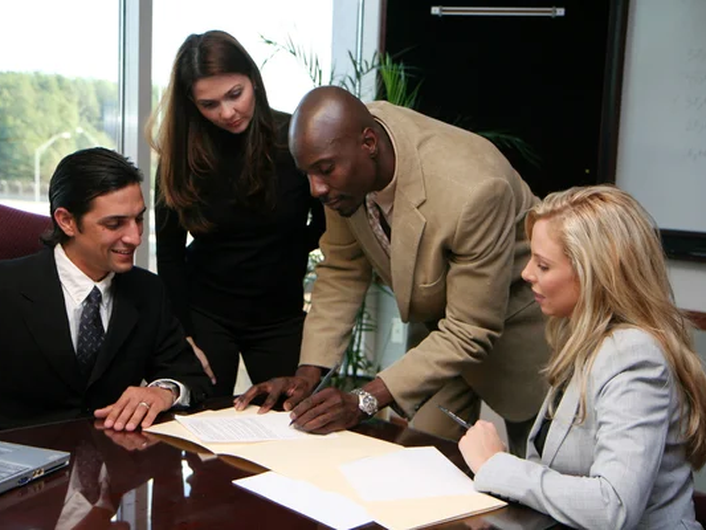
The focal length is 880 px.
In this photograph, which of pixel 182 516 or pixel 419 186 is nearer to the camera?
pixel 182 516

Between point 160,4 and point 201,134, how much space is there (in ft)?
3.77

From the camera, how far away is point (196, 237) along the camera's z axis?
2.40 m

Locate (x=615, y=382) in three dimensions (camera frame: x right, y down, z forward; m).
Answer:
(0.41, 0.18, 1.37)

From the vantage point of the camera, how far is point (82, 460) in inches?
59.4

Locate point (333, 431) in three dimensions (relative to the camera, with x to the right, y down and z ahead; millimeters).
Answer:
(-39, 327, 1727)

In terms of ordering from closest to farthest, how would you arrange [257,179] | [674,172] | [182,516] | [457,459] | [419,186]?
[182,516]
[457,459]
[419,186]
[257,179]
[674,172]

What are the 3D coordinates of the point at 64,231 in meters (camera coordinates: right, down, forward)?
(-0.68, -0.08, 2.05)

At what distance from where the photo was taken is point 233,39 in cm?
228

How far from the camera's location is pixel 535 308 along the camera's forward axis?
2.13 m

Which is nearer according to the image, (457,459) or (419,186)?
(457,459)

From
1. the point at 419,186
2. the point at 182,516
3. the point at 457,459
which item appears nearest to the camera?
the point at 182,516

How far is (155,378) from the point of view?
2.08 meters

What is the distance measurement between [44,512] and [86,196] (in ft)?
3.05

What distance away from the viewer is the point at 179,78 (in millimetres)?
2280

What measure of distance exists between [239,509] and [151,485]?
7.0 inches

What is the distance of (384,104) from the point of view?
2.13 meters

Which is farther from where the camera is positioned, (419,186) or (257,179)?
(257,179)

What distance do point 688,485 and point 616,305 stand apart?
0.32 m

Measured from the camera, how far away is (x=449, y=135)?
2033 mm

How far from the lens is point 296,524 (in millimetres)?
1258

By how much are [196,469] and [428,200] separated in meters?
0.80

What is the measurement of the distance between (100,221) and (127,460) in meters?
0.69
